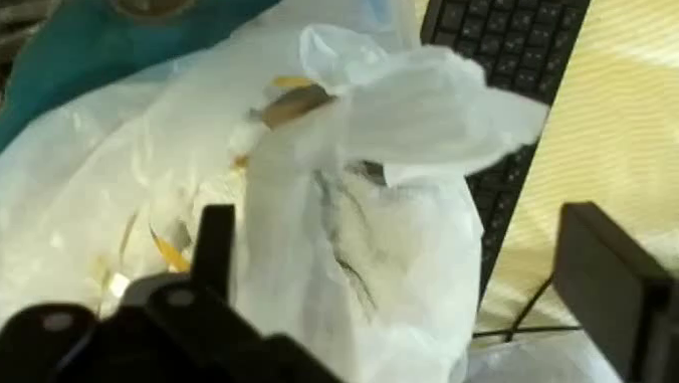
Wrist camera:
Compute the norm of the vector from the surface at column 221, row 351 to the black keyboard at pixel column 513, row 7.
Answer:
~53.4 centimeters
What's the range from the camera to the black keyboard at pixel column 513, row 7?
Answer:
58.5 centimeters, roughly.
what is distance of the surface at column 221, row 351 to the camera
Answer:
That's 10.0 centimeters.
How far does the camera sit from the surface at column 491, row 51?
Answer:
It's 60.1 centimeters away.
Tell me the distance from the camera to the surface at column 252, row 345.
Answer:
Approximately 10.1 centimeters.
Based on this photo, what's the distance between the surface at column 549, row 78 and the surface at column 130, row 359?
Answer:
Roughly 56.1 centimeters.
